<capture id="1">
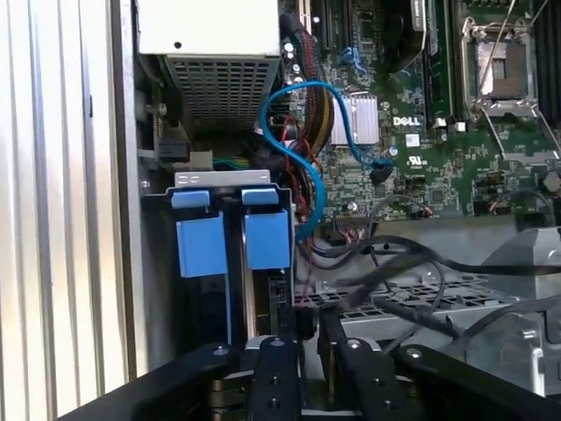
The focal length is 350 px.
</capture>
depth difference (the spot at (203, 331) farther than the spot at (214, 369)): 0.194 m.
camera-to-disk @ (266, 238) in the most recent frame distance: 0.164 m.
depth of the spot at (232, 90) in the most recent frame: 0.195 m.
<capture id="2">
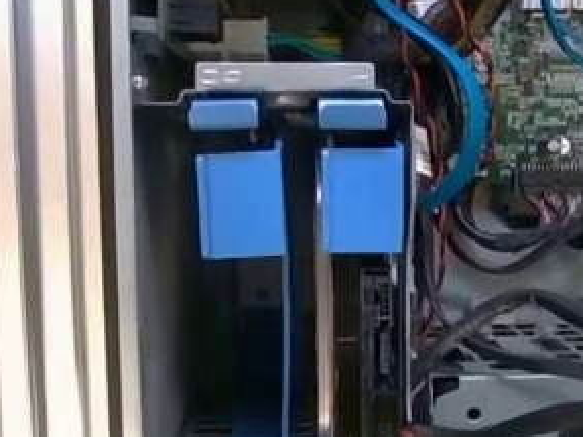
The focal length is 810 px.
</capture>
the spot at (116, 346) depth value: 0.194 m.
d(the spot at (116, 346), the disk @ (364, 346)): 0.062 m.
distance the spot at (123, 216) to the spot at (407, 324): 0.077 m.
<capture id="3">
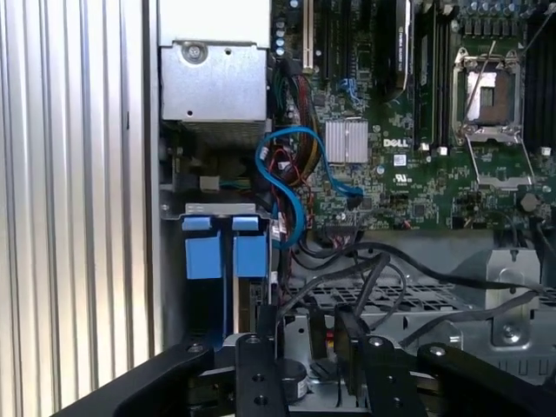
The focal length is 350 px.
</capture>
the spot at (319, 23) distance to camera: 0.345 m.
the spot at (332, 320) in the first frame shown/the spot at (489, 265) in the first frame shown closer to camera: The spot at (332, 320) in the first frame shown.
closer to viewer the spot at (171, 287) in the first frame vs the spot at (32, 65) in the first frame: The spot at (171, 287) in the first frame.
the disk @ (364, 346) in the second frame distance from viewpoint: 0.208 m.
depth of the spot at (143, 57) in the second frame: 0.198 m.
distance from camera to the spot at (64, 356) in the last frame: 0.364 m.
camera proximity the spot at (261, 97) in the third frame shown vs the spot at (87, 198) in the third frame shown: The spot at (261, 97) in the third frame shown.
